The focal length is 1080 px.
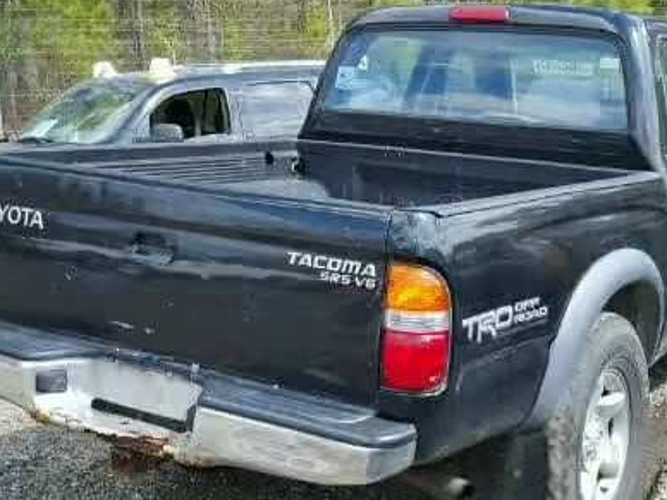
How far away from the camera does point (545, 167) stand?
4584 millimetres

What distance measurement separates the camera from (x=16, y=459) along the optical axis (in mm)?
4954

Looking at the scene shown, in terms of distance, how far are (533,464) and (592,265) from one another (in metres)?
0.74

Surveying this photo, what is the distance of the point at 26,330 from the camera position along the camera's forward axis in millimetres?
3777

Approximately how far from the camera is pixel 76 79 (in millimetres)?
17101

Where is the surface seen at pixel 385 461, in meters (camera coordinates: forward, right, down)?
(2.94, 0.14, 0.58)

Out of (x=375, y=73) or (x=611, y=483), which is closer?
(x=611, y=483)

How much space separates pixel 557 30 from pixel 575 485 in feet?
6.86

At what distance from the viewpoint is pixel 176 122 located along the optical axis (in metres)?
7.98

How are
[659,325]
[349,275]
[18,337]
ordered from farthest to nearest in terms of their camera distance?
[659,325]
[18,337]
[349,275]

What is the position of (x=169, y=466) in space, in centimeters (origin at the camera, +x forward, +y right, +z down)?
(480, -73, 96)

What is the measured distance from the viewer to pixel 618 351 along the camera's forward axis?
3.88 meters

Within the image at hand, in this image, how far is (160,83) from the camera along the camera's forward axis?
787 cm

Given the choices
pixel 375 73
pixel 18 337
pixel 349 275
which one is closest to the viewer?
pixel 349 275

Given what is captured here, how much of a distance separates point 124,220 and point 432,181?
1840 mm

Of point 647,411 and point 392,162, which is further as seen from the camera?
point 392,162

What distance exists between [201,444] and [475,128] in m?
2.27

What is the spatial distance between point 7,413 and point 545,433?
319 cm

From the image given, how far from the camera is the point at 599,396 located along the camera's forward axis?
384cm

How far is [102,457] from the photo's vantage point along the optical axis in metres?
4.92

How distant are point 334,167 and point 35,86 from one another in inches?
508

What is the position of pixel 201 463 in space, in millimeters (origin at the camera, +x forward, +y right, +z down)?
(3307, -403, 654)

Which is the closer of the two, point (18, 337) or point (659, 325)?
point (18, 337)
